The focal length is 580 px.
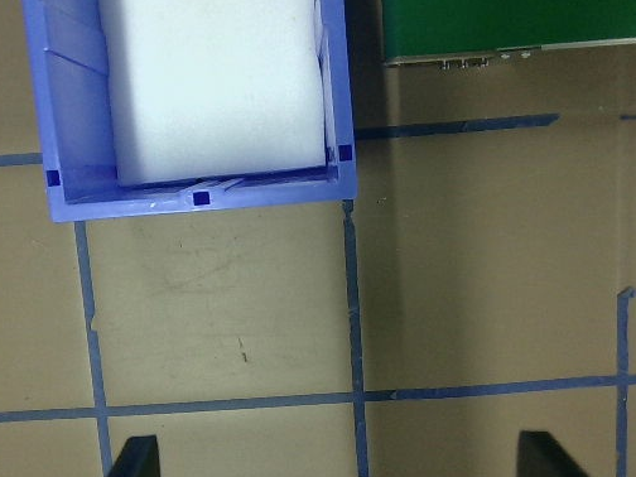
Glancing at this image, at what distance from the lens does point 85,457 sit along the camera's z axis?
2.097 ft

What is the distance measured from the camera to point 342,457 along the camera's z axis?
2.089ft

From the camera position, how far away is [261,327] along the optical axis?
24.23 inches

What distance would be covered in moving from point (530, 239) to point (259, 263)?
27.7 cm

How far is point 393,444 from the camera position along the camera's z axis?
0.635 metres

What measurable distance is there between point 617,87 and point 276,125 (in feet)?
1.096

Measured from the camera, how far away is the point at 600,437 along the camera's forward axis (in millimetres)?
632

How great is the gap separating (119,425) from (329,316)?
263mm

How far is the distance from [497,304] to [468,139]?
172 mm

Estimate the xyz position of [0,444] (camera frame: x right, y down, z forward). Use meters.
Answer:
(-0.356, 0.232, 0.638)

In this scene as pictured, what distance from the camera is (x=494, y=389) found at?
62.6 centimetres

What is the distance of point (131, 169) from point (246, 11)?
17.9 cm

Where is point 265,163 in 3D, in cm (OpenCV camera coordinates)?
(-4.9, -7.1, 54.6)

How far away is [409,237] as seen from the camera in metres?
0.601

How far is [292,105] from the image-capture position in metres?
0.540

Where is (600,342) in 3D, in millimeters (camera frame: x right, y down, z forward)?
(291, 108, 618)

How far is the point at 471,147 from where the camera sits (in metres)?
0.588

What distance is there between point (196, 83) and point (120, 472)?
1.516ft
